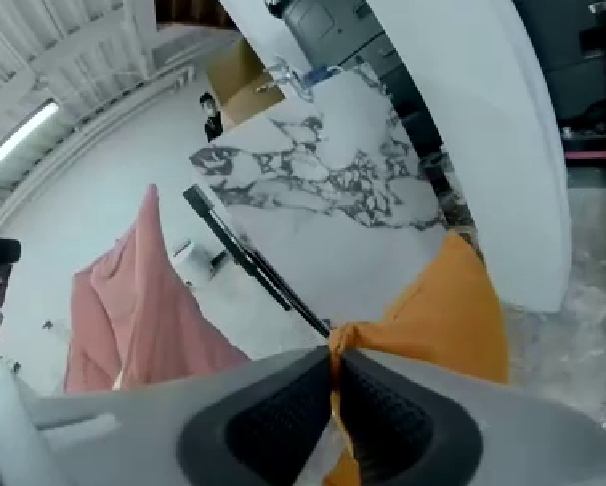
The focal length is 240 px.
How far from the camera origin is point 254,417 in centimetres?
6.6

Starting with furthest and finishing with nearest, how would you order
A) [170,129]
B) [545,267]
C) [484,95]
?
[170,129] > [545,267] > [484,95]

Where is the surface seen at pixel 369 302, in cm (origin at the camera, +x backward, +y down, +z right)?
(-53.3, 13.8, 15.0)

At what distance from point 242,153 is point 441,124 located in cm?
41.7

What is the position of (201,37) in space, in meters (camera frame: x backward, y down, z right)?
(-2.494, -2.638, -1.421)

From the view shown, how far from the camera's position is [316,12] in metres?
0.682

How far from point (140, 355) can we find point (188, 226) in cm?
339.4

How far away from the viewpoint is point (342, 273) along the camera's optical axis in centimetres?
49.4

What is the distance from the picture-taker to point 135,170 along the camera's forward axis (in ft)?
10.028

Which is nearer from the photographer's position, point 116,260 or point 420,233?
point 420,233

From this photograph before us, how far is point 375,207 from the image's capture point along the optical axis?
514mm

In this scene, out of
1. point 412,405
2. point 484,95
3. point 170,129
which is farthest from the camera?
point 170,129

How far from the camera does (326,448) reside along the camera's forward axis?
0.631 metres

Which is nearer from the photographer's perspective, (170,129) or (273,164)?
(273,164)

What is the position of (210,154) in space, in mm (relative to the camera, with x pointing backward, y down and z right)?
(-370, -140, -151)

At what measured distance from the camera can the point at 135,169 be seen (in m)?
3.050

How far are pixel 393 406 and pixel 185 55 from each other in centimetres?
390.1

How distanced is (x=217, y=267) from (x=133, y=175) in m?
1.762

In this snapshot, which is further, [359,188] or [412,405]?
[359,188]

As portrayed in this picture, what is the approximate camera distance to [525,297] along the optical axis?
1.764ft

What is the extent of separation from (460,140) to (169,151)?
3762mm

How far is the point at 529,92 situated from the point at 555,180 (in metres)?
0.198

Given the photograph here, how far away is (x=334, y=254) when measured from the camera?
1.579ft
